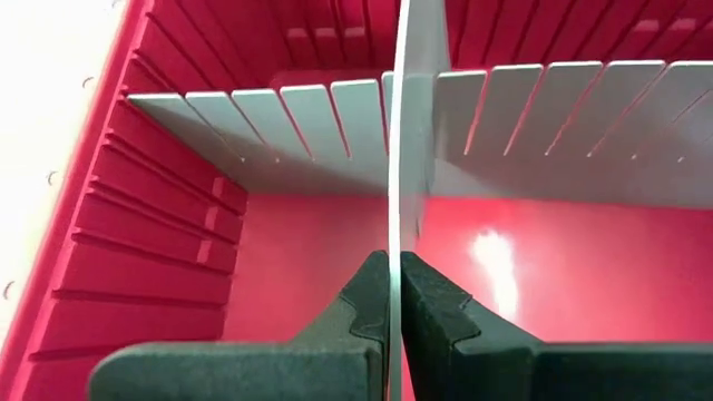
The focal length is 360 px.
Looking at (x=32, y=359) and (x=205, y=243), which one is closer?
(x=32, y=359)

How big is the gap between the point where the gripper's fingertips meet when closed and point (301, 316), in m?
0.156

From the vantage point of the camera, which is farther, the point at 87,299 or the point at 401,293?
the point at 87,299

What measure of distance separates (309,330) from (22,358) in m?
0.151

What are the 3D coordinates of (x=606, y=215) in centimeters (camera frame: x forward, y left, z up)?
(23.4, -16.2, -0.7)

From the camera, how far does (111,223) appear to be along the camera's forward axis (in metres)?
0.168

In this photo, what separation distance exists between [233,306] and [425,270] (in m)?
0.200

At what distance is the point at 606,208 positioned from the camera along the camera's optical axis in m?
0.235

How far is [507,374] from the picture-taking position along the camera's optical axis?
0.132 feet

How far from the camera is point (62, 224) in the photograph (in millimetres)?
150

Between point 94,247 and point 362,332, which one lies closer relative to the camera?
point 362,332

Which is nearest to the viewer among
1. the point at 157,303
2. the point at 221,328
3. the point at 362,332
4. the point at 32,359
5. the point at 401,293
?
the point at 362,332

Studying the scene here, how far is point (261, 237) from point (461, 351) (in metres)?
0.227

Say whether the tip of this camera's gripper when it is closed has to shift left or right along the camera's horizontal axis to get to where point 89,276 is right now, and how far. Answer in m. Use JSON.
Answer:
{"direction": "left", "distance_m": 0.130}

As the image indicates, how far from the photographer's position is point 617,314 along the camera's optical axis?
0.224 meters

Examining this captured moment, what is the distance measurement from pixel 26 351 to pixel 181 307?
0.076 meters

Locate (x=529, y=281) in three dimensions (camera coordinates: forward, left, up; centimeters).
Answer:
(23.3, -11.0, -5.0)

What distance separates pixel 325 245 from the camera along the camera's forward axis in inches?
9.96

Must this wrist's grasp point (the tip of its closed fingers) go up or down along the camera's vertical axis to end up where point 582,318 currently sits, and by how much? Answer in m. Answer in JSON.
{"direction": "down", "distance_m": 0.052}

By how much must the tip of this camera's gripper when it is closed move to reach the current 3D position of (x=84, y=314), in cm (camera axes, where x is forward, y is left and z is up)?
(4.7, 13.1, -2.9)

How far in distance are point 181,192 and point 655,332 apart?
0.298 m

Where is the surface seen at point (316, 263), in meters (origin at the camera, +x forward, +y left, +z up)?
(0.251, 0.030, -0.041)

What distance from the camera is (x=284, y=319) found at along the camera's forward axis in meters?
0.246

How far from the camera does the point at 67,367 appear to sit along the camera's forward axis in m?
0.152

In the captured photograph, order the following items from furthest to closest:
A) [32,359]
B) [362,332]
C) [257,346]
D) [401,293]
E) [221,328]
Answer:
1. [221,328]
2. [32,359]
3. [401,293]
4. [362,332]
5. [257,346]

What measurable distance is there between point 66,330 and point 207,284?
8.6 cm

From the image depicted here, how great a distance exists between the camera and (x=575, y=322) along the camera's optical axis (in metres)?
0.224
